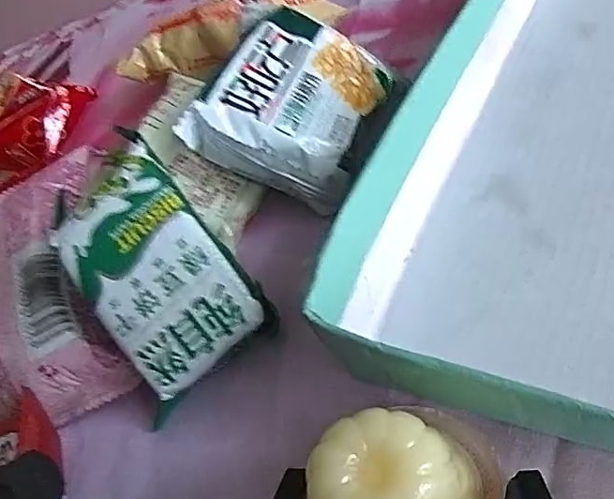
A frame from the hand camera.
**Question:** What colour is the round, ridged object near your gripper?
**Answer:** It is pale yellow.

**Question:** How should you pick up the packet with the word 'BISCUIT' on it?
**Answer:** Grip it gently, so that whatever is inside doesn't get crushed.

**Question:** Is the distance from the camera to the teal box at (584, 414) smaller than the distance from the camera to the surface at (278, 380)? Reply YES or NO.
**Answer:** YES

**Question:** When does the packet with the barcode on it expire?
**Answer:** I can't tell its expiry date from this photo.

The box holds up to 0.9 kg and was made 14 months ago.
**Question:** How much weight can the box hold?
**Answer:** Up to 0.9 kg.

